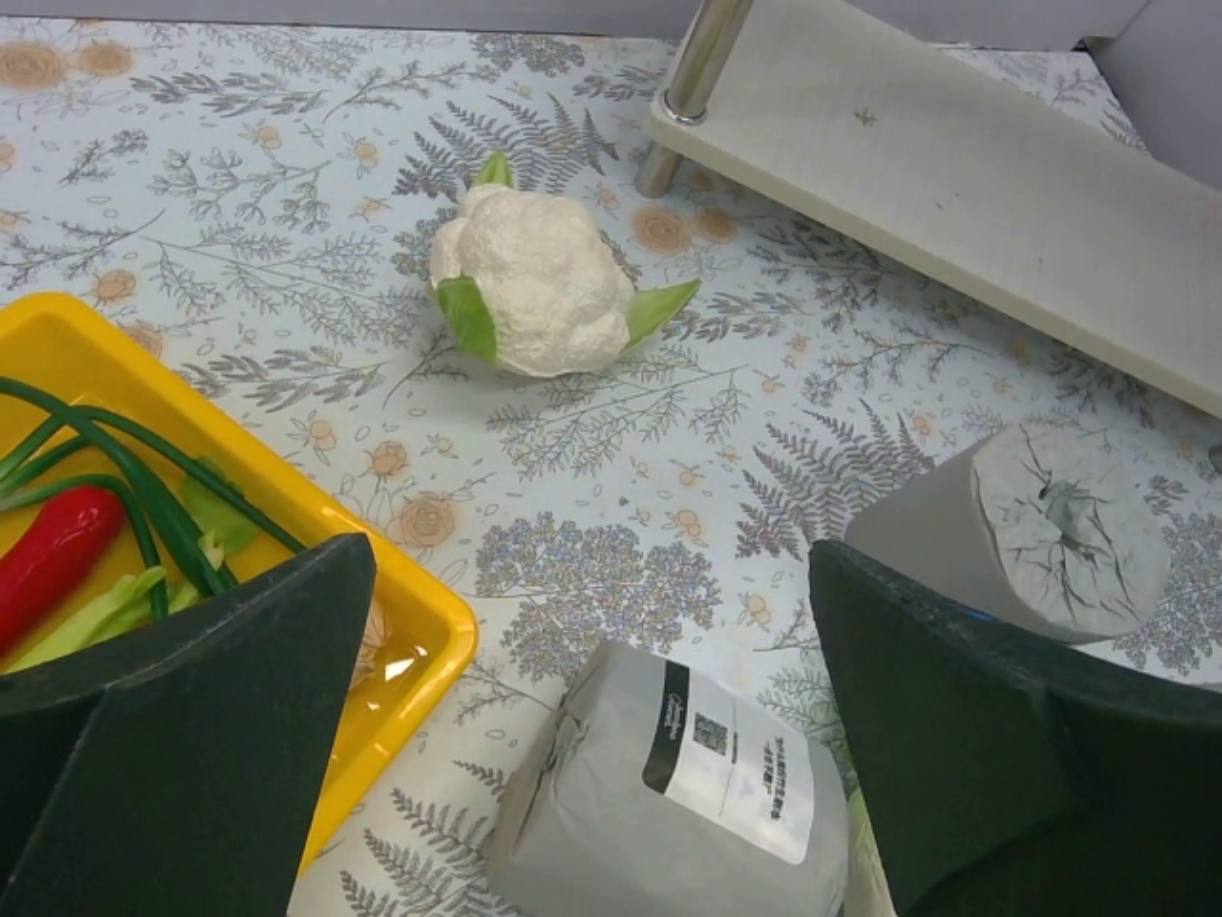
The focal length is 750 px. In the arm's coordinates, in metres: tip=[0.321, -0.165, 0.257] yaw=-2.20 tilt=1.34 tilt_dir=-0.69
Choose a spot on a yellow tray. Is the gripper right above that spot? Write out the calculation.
Yellow tray: at (62, 348)
Where the gripper would land: (465, 715)
Error right in the picture ≈ -0.193 m
Error up in the picture ≈ 0.138 m
Picture right, in the arm's axes = (cos(yaw), sin(yaw)) = (cos(-2.20), sin(-2.20)) = (-0.589, -0.808)
Picture up, in the arm's axes = (-sin(yaw), cos(yaw)) = (0.808, -0.589)
Move = error right × picture right + error up × picture up = -0.193 × (-0.589, -0.808) + 0.138 × (0.808, -0.589) = (0.225, 0.075) m
Goal = tip + move = (0.321, -0.165) + (0.225, 0.075) = (0.546, -0.090) m
Distance to move = √(0.225² + 0.075²) = 0.237 m
Lined up (within 0.02 m)? 0.237 ≥ 0.02, so no
